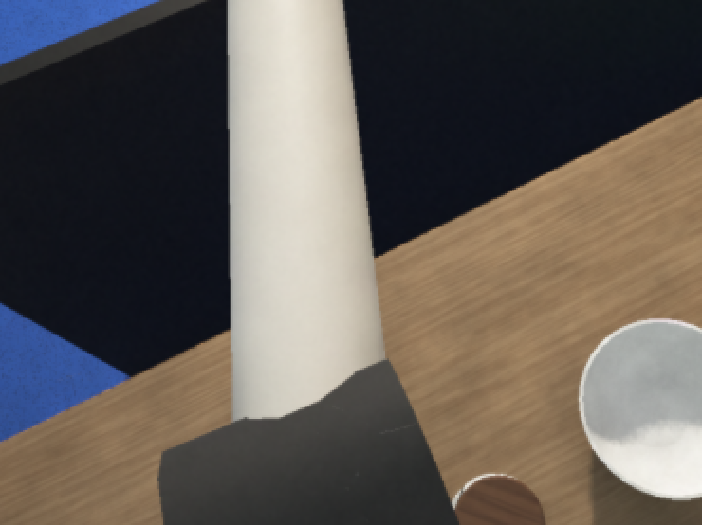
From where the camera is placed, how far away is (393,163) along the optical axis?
1113 millimetres

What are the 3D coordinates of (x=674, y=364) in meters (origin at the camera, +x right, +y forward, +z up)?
(0.283, 0.610, -0.090)

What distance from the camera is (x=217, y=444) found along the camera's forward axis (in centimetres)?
22.4

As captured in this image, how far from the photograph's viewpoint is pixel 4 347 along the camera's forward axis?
1.422m

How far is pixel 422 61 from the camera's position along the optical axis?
91.2 cm

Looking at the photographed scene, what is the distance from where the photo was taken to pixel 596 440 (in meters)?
0.580

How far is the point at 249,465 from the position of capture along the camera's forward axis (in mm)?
213

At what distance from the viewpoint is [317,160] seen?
10.86 inches

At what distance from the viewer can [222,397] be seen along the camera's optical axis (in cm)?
64.8

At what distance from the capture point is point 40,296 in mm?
990
